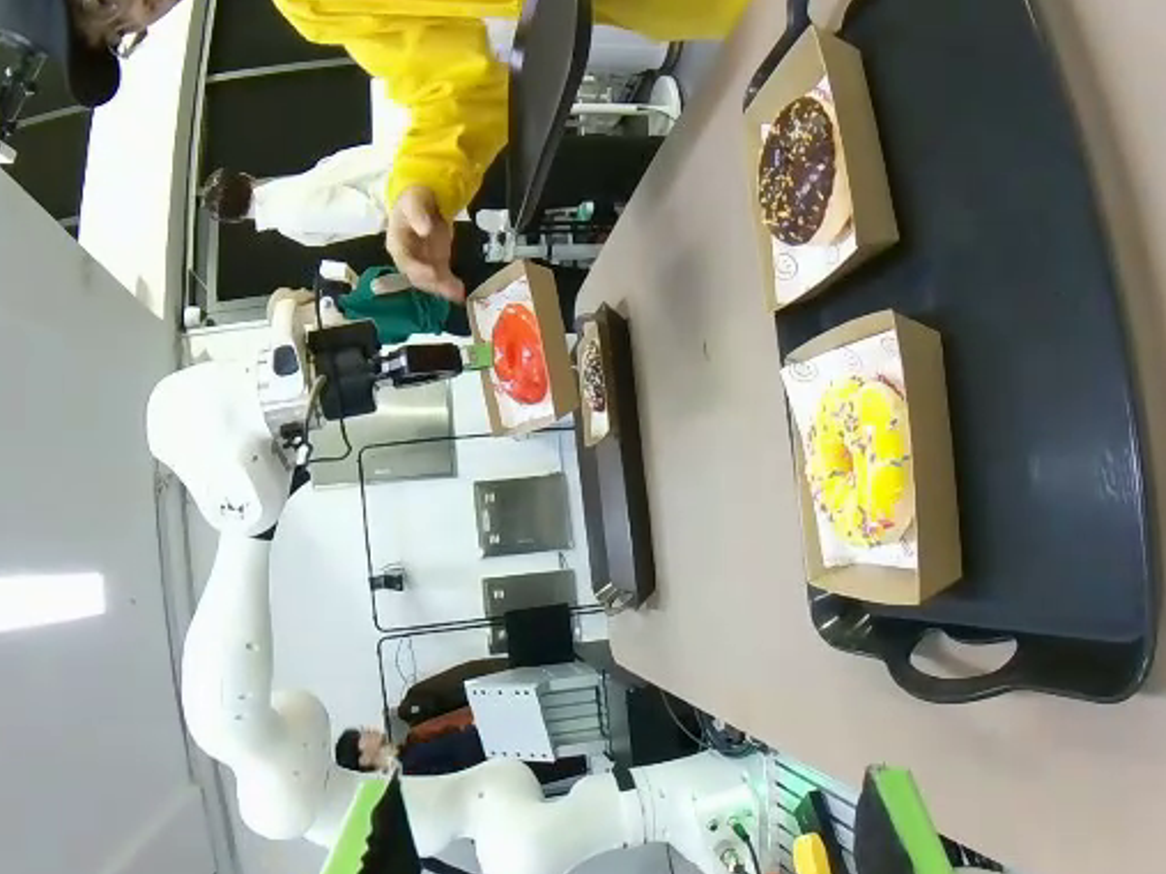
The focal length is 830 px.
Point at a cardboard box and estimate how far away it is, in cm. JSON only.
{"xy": [525, 281], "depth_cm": 67.4}
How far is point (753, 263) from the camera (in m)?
0.619
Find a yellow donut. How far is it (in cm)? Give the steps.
Location: (861, 484)
Edge pixels: (853, 378), (863, 545)
Size in the image = sqrt((863 - 853)^2 + (545 - 378)^2) = 167 px
True size: about 9.1 cm
Distance = focal length * true size / size in the image = 830 * 9.1 / 167 = 45.2 cm
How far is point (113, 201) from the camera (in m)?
3.394
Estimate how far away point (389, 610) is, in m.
4.299
